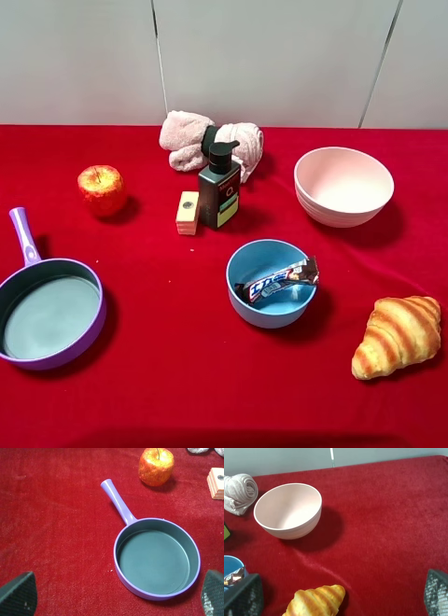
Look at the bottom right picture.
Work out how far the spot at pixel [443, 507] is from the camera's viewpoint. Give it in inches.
20.0 inches.
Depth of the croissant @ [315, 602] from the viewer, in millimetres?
295 millimetres.
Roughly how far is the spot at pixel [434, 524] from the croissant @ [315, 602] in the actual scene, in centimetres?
36.8 centimetres.
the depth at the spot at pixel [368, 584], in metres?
0.365 metres.
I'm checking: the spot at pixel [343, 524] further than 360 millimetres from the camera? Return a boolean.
True
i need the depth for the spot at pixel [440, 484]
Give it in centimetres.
58.1 centimetres.
